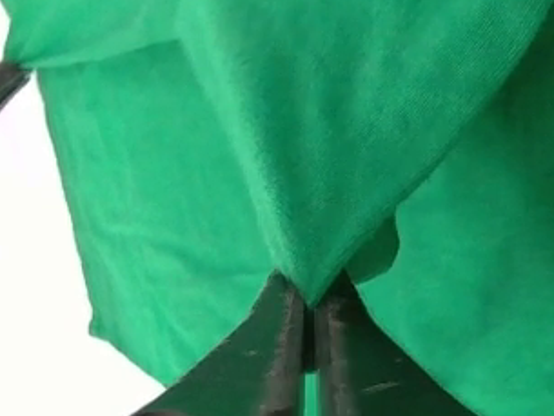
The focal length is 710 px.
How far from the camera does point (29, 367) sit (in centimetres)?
79.5

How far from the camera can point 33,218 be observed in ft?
2.292

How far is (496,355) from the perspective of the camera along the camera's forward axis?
20.0cm

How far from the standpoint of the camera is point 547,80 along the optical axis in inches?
6.72

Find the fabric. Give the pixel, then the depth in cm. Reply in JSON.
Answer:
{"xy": [449, 126], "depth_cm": 15.4}

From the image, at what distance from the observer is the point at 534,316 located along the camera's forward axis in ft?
0.616

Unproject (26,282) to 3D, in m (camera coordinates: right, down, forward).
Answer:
(-0.283, 0.085, 0.768)

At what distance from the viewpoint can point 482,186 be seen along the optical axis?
0.190 meters

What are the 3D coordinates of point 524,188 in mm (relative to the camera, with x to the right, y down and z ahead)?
(64, -5, 180)

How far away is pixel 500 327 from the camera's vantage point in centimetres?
19.7

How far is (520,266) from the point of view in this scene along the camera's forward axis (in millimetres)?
187
